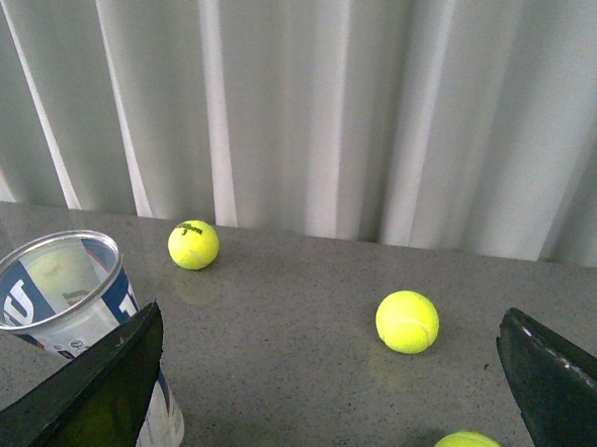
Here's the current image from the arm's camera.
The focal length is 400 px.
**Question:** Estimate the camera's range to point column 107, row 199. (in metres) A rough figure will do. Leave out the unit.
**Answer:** 0.72

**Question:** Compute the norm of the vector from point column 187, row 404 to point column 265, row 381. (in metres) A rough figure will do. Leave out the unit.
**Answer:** 0.08

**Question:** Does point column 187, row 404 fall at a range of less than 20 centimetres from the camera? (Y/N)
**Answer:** N

